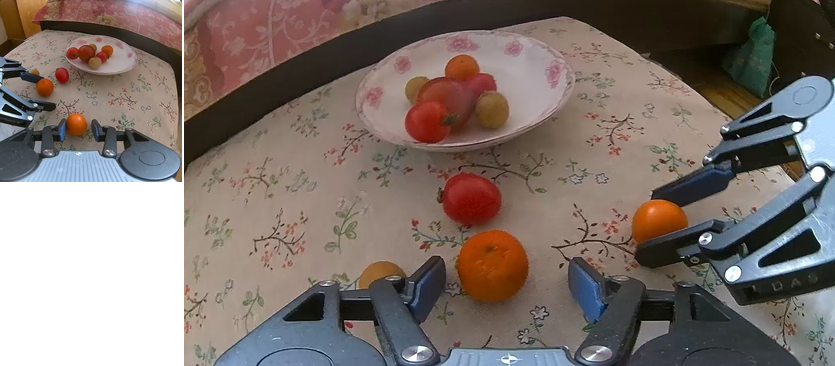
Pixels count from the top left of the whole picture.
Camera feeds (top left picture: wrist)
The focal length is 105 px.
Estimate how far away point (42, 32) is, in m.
0.42
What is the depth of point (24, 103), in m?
0.13
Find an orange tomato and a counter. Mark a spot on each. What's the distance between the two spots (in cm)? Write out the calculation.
Orange tomato: pixel (76, 124), depth: about 12.9 cm
Counter: pixel (126, 98), depth: about 19.3 cm
Gap across the image: about 10.4 cm
Depth gap = 19.3 - 12.9 = 6.4 cm
Total distance = sqrt(gap across the image^2 + depth gap^2) = sqrt(10.4^2 + 6.4^2) = 12.2 cm
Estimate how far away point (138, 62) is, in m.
0.25
